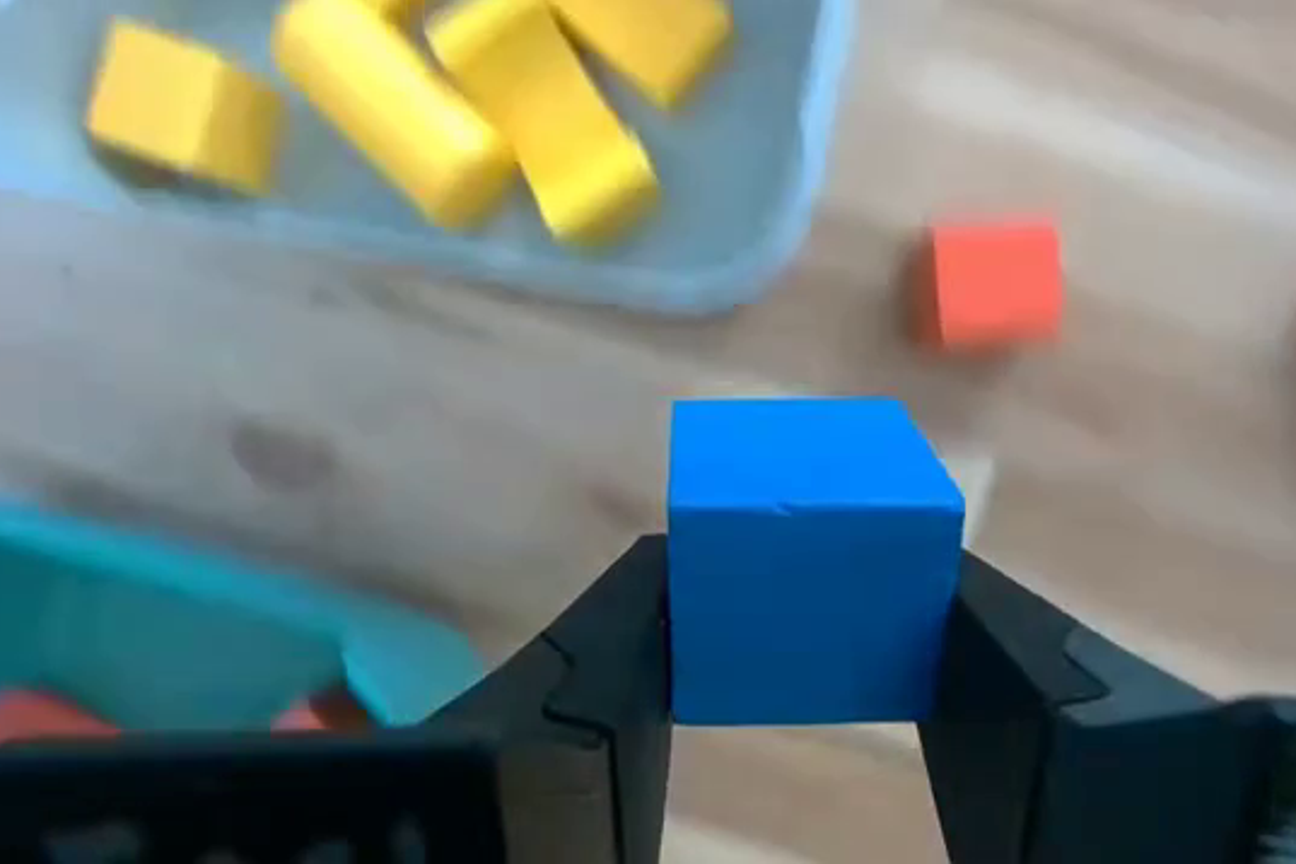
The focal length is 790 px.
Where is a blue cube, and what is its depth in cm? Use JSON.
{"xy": [816, 500], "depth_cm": 7.9}
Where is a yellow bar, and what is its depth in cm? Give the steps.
Pixel: (353, 66)
Endpoints: (353, 143), (428, 68)
Apparent size = √((428 - 353)² + (143 - 68)²) = 106 px
Physical size ≈ 2.8 cm
Distance = focal length · physical size / apparent size = 790 · 2.8 / 106 = 20.9 cm
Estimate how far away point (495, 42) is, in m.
0.201
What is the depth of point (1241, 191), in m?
0.217
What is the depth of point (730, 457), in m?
0.090
